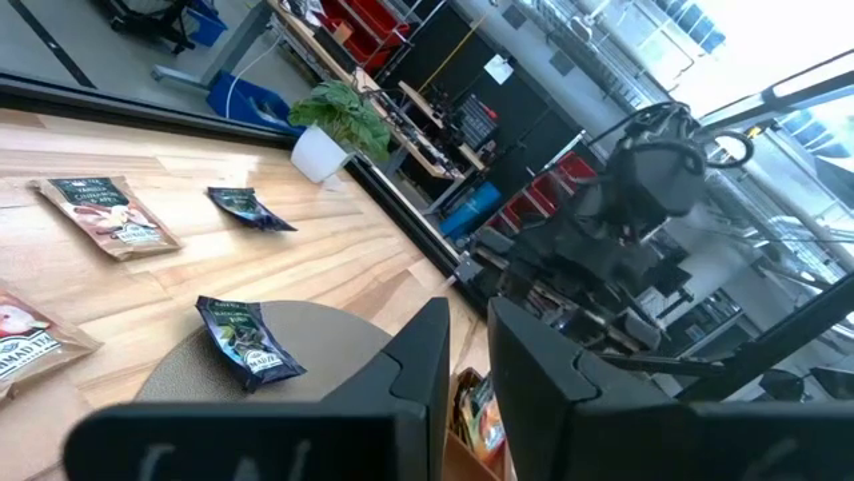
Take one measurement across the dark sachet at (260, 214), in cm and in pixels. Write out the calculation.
True span ≈ 7.5 cm
Edge pixels: (220, 187), (284, 230)
Span in the image = √((284 - 220)² + (230 - 187)²) = 77 px
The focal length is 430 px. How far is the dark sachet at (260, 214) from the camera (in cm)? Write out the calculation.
Distance from the camera = focal length · true span / span in the image = 430 · 7.5 / 77 = 41.9 cm
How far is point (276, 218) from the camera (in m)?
0.45
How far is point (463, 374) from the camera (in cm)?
38.5
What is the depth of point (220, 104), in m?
2.57
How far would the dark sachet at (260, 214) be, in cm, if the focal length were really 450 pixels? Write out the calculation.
Distance from the camera = focal length · true span / span in the image = 450 · 7.5 / 77 = 43.8 cm
